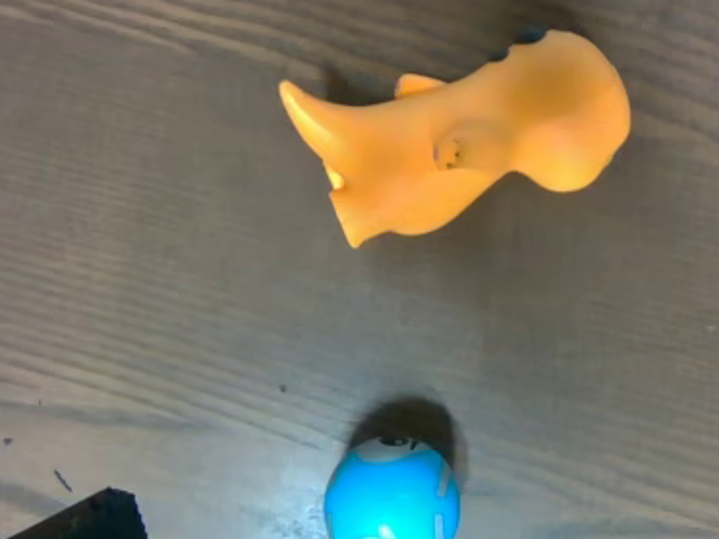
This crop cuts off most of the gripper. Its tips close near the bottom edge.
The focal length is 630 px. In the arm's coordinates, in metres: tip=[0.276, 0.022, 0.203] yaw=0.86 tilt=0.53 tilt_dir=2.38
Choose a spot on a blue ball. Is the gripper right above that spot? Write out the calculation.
Blue ball: at (393, 489)
Spot straight below the gripper: (414, 406)
Offset right in the image ≈ -0.009 m
Offset up in the image ≈ -0.028 m
Image right, in the arm's axes = (cos(yaw), sin(yaw)) = (cos(0.86), sin(0.86)) = (0.652, 0.758)
Image up, in the arm's axes = (-sin(yaw), cos(yaw)) = (-0.758, 0.652)
Move = offset right * image right + offset up * image up = -0.009 * (0.652, 0.758) + (-0.028) * (-0.758, 0.652) = (0.015, -0.025) m
Goal = tip + move = (0.276, 0.022) + (0.015, -0.025) = (0.291, -0.003) m
Distance to move = sqrt(0.015^2 + (-0.025)^2) = 0.029 m
Lined up (within 0.02 m)? 0.029 >= 0.02, so no
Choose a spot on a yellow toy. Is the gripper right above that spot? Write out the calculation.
Yellow toy: at (418, 149)
Spot straight below the gripper: (414, 406)
Offset right in the image ≈ 0.000 m
Offset up in the image ≈ 0.108 m
Image right, in the arm's axes = (cos(yaw), sin(yaw)) = (cos(0.86), sin(0.86)) = (0.652, 0.758)
Image up, in the arm's axes = (-sin(yaw), cos(yaw)) = (-0.758, 0.652)
Move = offset right * image right + offset up * image up = 0.000 * (0.652, 0.758) + 0.108 * (-0.758, 0.652) = (-0.082, 0.070) m
Goal = tip + move = (0.276, 0.022) + (-0.082, 0.070) = (0.194, 0.092) m
Distance to move = sqrt((-0.082)^2 + 0.070^2) = 0.108 m
Lined up (within 0.02 m)? 0.108 >= 0.02, so no
